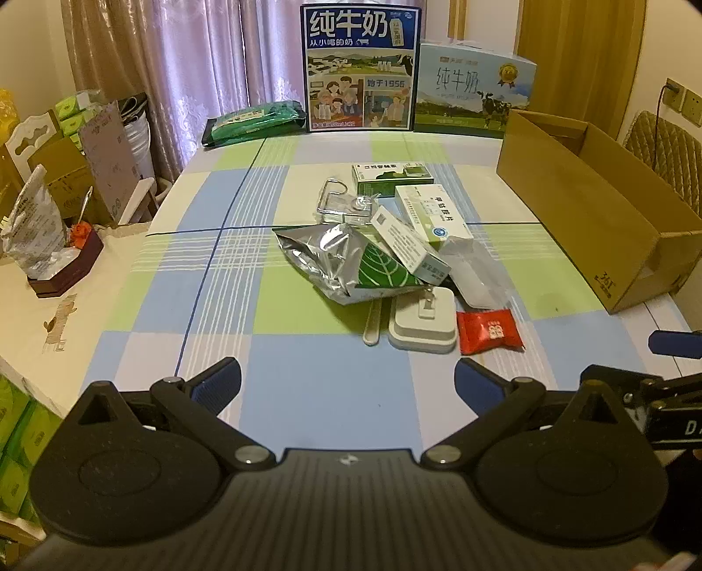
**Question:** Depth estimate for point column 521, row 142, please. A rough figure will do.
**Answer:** 0.44 m

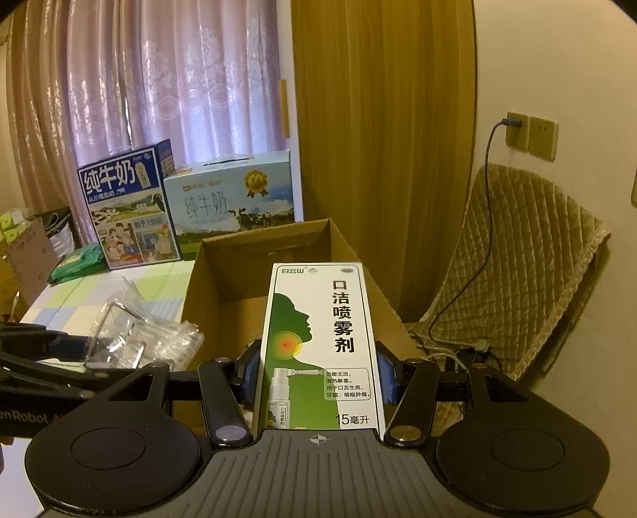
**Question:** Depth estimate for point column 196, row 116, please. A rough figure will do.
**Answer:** 1.28 m

